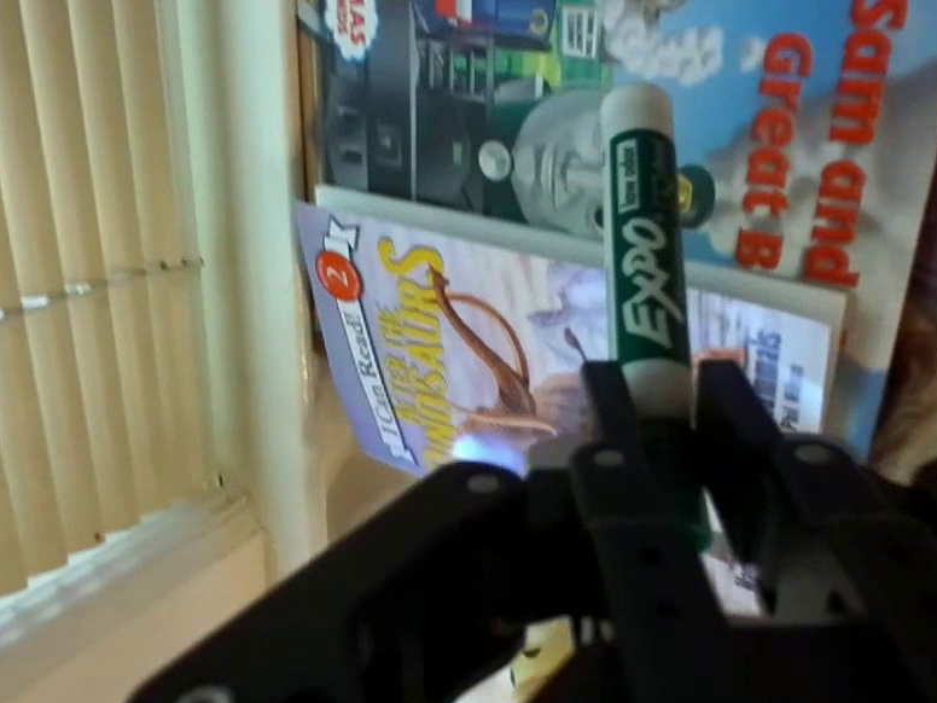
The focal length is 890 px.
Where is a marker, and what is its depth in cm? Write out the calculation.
Position in the image: (649, 303)
Edge pixels: (610, 321), (686, 315)
Size in the image = sqrt((686 - 610)^2 + (321 - 315)^2) = 76 px
Physical size: about 1.5 cm
Depth = focal length * physical size / size in the image = 890 * 1.5 / 76 = 17.6 cm
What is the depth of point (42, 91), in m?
0.335
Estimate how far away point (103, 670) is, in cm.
39.8
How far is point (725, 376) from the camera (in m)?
0.159
